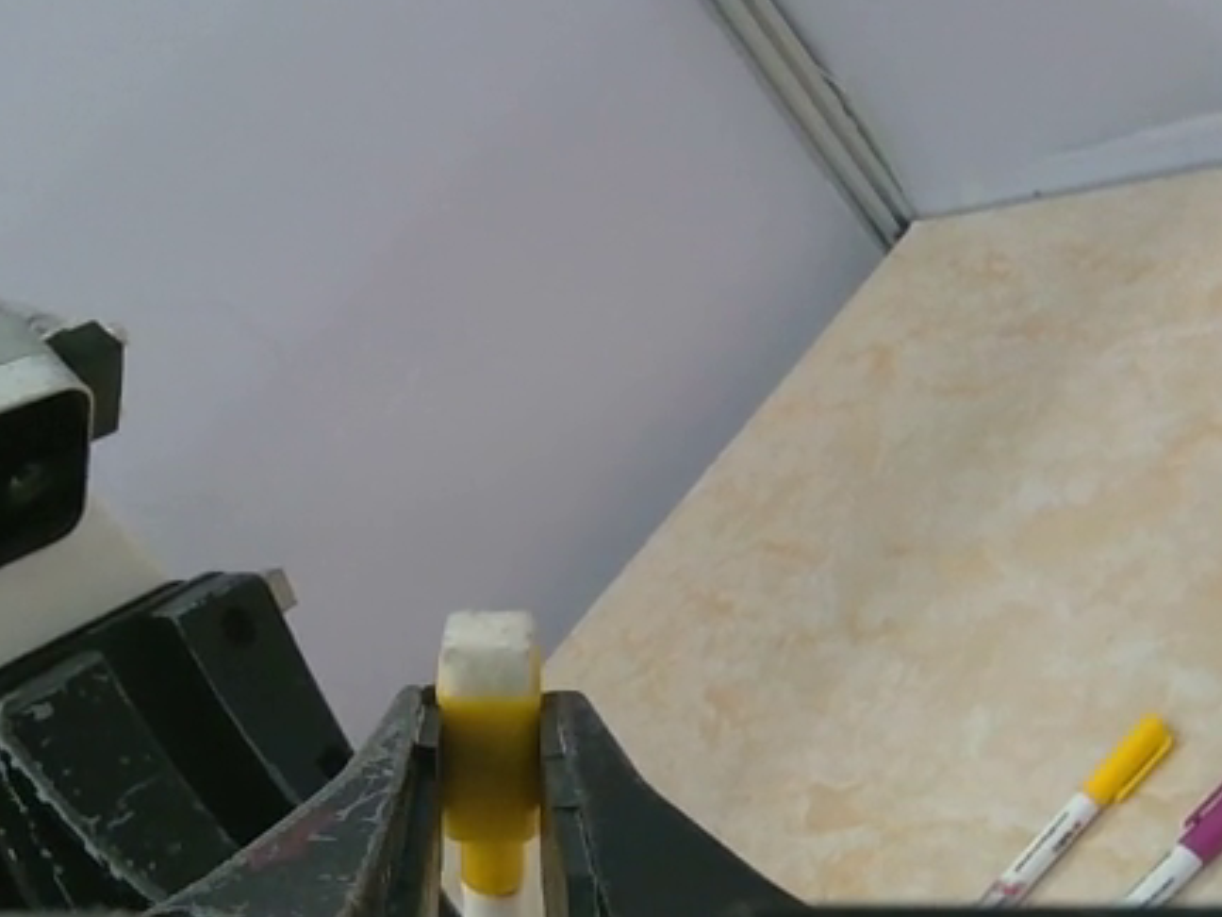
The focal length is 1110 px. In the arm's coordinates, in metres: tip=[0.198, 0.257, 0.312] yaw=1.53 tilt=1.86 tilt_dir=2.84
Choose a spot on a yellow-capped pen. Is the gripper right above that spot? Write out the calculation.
Yellow-capped pen: at (487, 675)
Spot straight below the gripper: below the image
Error right in the image: about 0.006 m
Error up in the image: about -0.007 m, ignoring height (the point only appears above the landing spot because of the viewpoint)
Image right, in the arm's axes = (cos(yaw), sin(yaw)) = (cos(1.53), sin(1.53)) = (0.041, 0.999)
Image up, in the arm's axes = (-sin(yaw), cos(yaw)) = (-0.999, 0.041)
Move = error right * image right + error up * image up = 0.006 * (0.041, 0.999) + (-0.007) * (-0.999, 0.041) = (0.007, 0.006) m
New position = tip + move = (0.198, 0.257) + (0.007, 0.006) = (0.205, 0.263) m
Distance to move = sqrt(0.007^2 + 0.006^2) = 0.009 m
Lined up (within 0.02 m)? 0.009 < 0.02, so yes
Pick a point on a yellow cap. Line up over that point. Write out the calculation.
Yellow cap: at (1130, 765)
Spot straight below the gripper: below the image
Error right in the image: about 0.067 m
Error up in the image: about 0.210 m
Image right, in the arm's axes = (cos(yaw), sin(yaw)) = (cos(1.53), sin(1.53)) = (0.041, 0.999)
Image up, in the arm's axes = (-sin(yaw), cos(yaw)) = (-0.999, 0.041)
Move = error right * image right + error up * image up = 0.067 * (0.041, 0.999) + 0.210 * (-0.999, 0.041) = (-0.207, 0.076) m
New position = tip + move = (0.198, 0.257) + (-0.207, 0.076) = (-0.009, 0.333) m
Distance to move = sqrt((-0.207)^2 + 0.076^2) = 0.221 m
Lined up to begin with (within 0.02 m)? 0.221 >= 0.02, so no
